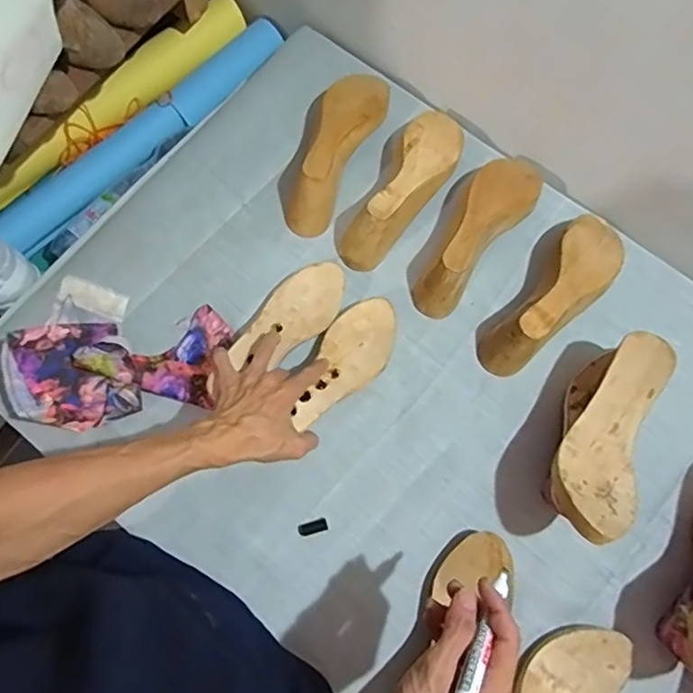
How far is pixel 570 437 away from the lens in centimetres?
63.8

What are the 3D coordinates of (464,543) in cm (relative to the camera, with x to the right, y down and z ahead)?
(13.2, 22.3, 66.8)

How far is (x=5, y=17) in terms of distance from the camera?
52.1cm

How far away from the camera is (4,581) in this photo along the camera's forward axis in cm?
40.1

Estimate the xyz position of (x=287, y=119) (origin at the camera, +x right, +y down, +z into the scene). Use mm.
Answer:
(-85, -322, 815)

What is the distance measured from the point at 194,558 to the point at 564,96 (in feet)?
2.350

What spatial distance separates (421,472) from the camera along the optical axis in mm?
713

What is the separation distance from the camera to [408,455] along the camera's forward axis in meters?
0.715

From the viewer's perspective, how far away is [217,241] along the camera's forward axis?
0.768m

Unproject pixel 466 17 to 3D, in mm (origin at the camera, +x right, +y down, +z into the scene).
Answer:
(140, -389, 688)

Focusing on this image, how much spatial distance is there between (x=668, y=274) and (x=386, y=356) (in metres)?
0.416

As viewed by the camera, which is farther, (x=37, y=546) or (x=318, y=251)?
(x=318, y=251)

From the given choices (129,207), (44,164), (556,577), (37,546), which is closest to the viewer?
(37,546)

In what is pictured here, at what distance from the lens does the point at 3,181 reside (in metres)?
0.871

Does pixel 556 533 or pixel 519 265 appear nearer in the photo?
pixel 556 533

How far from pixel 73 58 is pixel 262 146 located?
0.871 ft

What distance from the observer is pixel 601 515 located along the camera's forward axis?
575 mm

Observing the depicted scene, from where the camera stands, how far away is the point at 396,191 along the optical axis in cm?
72.2

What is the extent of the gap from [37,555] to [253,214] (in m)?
0.508

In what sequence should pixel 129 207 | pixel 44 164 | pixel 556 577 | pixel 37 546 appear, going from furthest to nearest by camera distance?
pixel 44 164 > pixel 129 207 > pixel 556 577 > pixel 37 546

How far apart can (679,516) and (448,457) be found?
280mm

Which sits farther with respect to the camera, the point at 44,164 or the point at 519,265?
the point at 44,164

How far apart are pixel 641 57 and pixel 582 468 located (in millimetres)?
464
